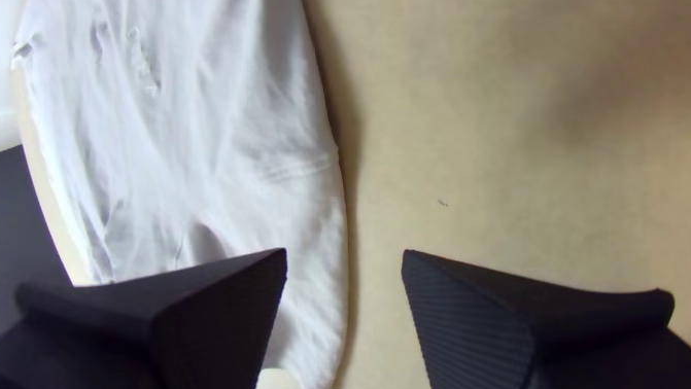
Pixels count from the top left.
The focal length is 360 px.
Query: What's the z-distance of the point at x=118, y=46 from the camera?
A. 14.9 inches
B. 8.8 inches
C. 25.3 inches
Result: B. 8.8 inches
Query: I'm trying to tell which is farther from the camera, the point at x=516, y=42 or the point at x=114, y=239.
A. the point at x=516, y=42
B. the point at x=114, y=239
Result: B. the point at x=114, y=239
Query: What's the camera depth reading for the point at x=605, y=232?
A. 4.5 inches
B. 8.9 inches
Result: A. 4.5 inches
